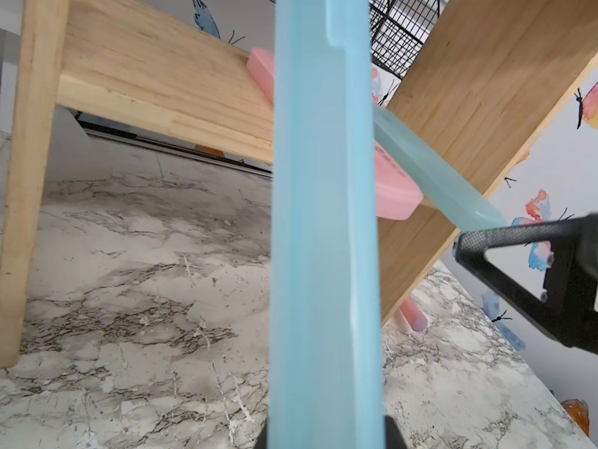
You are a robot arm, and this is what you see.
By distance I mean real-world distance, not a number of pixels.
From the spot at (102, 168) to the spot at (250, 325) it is 0.27 metres.
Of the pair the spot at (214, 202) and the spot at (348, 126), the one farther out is the spot at (214, 202).
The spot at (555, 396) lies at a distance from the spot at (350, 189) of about 0.82 metres.
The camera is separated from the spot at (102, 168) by 0.48 metres.
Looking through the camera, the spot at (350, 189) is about 0.06 metres away.
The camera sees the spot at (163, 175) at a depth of 0.55 metres.
